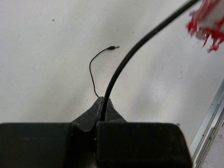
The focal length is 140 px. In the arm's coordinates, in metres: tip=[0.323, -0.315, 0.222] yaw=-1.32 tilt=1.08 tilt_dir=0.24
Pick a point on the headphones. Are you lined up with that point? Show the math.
Headphones: at (112, 48)
Going straight down, the gripper lands at: (106, 107)
Offset right in the image: about 0.014 m
Offset up in the image: about 0.156 m
Image right, in the arm's axes = (cos(yaw), sin(yaw)) = (cos(-1.32), sin(-1.32)) = (0.248, -0.969)
Image up, in the arm's axes = (-sin(yaw), cos(yaw)) = (0.969, 0.248)
Move = offset right * image right + offset up * image up = 0.014 * (0.248, -0.969) + 0.156 * (0.969, 0.248) = (0.155, 0.025) m
New position = tip + move = (0.323, -0.315) + (0.155, 0.025) = (0.478, -0.290) m
Distance to move = sqrt(0.155^2 + 0.025^2) = 0.157 m
Lined up (within 0.02 m)? 0.157 >= 0.02, so no
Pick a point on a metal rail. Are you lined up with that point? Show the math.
Metal rail: at (210, 119)
Going straight down, the gripper lands at: (106, 107)
Offset right in the image: about 0.267 m
Offset up in the image: about -0.030 m
Image right, in the arm's axes = (cos(yaw), sin(yaw)) = (cos(-1.32), sin(-1.32)) = (0.248, -0.969)
Image up, in the arm's axes = (-sin(yaw), cos(yaw)) = (0.969, 0.248)
Move = offset right * image right + offset up * image up = 0.267 * (0.248, -0.969) + (-0.030) * (0.969, 0.248) = (0.037, -0.266) m
New position = tip + move = (0.323, -0.315) + (0.037, -0.266) = (0.360, -0.581) m
Distance to move = sqrt(0.037^2 + (-0.266)^2) = 0.269 m
Lined up (within 0.02 m)? 0.269 >= 0.02, so no
